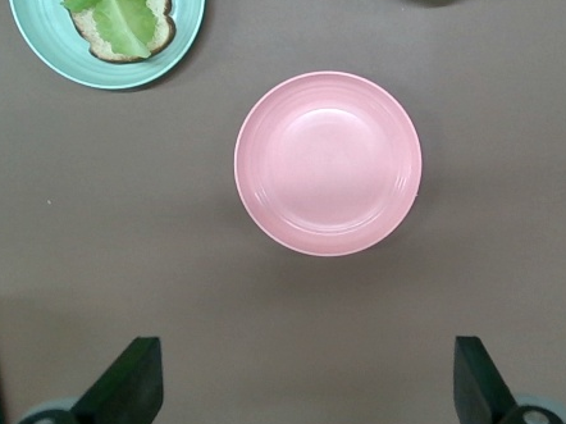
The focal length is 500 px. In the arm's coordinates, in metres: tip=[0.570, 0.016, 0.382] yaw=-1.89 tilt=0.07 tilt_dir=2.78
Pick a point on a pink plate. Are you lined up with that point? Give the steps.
Pink plate: pixel (327, 154)
Spot straight below the gripper: (332, 160)
Offset right in the picture: about -0.005 m
Offset up in the picture: about 0.007 m
Picture right, in the arm's axes = (cos(yaw), sin(yaw)) = (cos(-1.89), sin(-1.89)) = (-0.314, -0.949)
Picture up, in the arm's axes = (-sin(yaw), cos(yaw)) = (0.949, -0.314)
Move = offset right * picture right + offset up * picture up = -0.005 * (-0.314, -0.949) + 0.007 * (0.949, -0.314) = (0.008, 0.003) m
Target = tip + move = (0.570, 0.016) + (0.008, 0.003) = (0.578, 0.019) m
Distance to move = sqrt(0.008^2 + 0.003^2) = 0.009 m
Lined up (within 0.02 m)? 0.009 < 0.02, so yes
